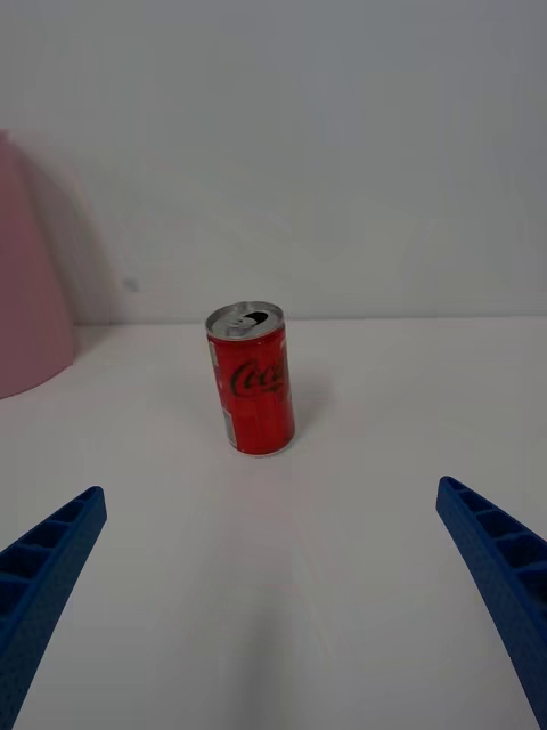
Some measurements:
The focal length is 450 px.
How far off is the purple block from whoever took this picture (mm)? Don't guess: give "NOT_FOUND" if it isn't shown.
NOT_FOUND

